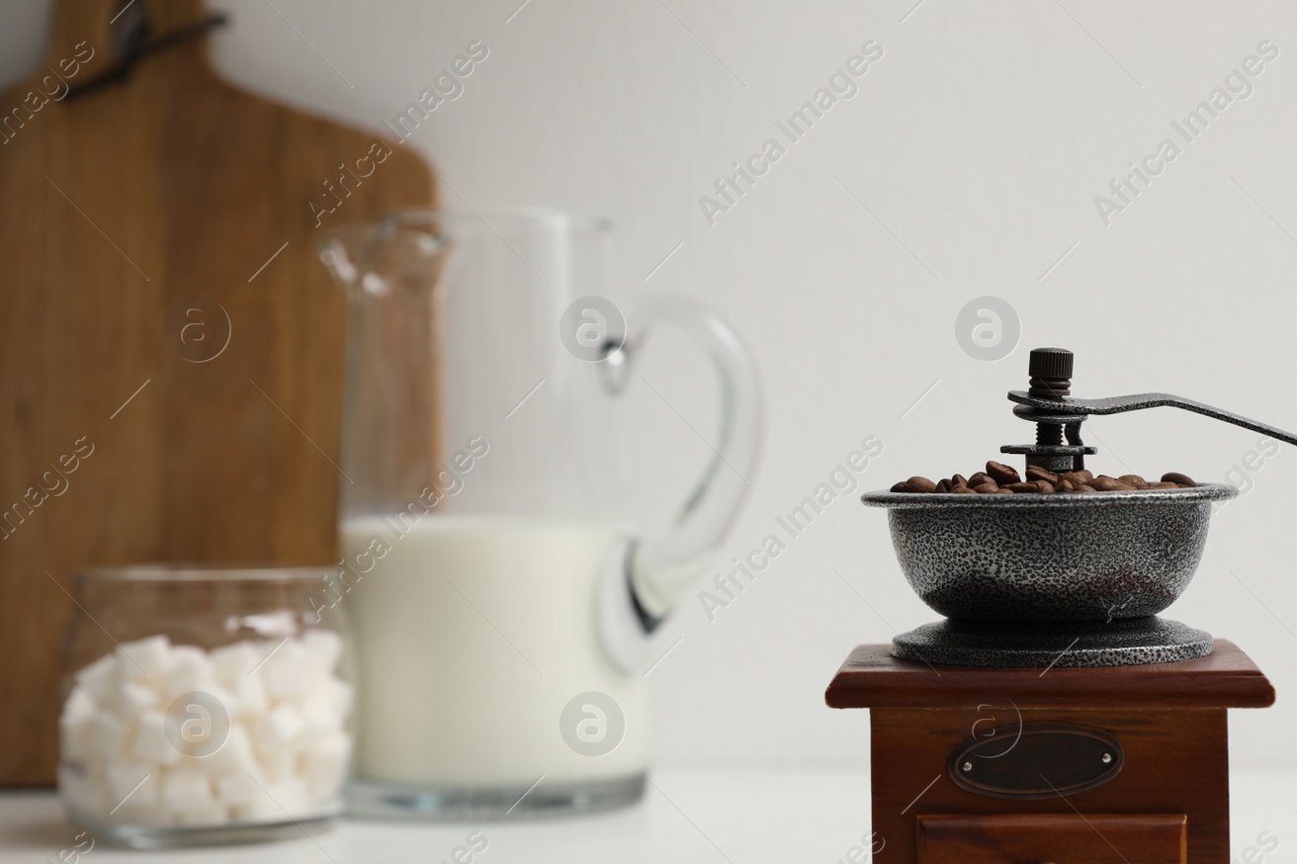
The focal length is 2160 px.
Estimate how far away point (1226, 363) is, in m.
0.923
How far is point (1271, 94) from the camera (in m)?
0.923
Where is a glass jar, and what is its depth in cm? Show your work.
Location: (203, 704)
Endpoints: (60, 742), (355, 666)
Size in the image = √((355 - 60)² + (742 - 666)²) = 305 px
Physical size ≈ 11.5 cm
Depth = focal length × physical size / size in the image = 2160 × 11.5 / 305 = 81.4 cm
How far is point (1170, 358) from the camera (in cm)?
92.6
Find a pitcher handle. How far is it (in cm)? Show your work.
Location: (703, 509)
Endpoints: (637, 667), (725, 323)
Size in the image = √((725 - 637)² + (667 - 323)²) = 355 px
Physical size ≈ 14.2 cm
Depth = focal length × physical size / size in the image = 2160 × 14.2 / 355 = 86.4 cm
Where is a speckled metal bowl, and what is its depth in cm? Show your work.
Location: (1052, 551)
Endpoints: (898, 554), (1201, 548)
Size in the image = √((1201 - 898)² + (554 - 548)²) = 303 px
Physical size ≈ 8.9 cm
Depth = focal length × physical size / size in the image = 2160 × 8.9 / 303 = 63.4 cm
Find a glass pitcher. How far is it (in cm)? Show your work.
Location: (510, 508)
Endpoints: (510, 214), (510, 812)
Size in the image = 812 - 214 = 598 px
Physical size ≈ 23.8 cm
Depth = focal length × physical size / size in the image = 2160 × 23.8 / 598 = 86.0 cm
